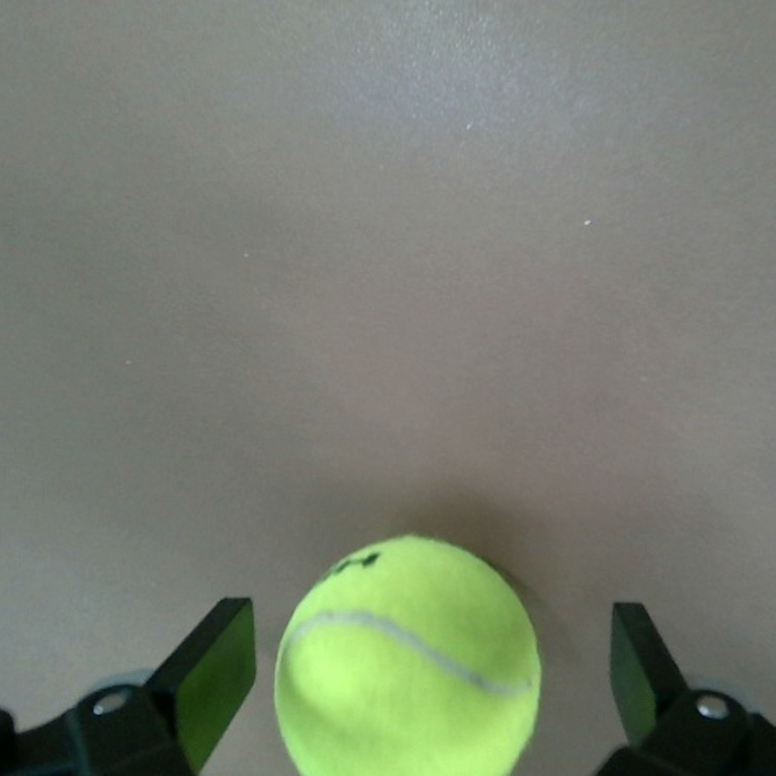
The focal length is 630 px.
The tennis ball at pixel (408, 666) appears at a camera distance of 5.3 inches.
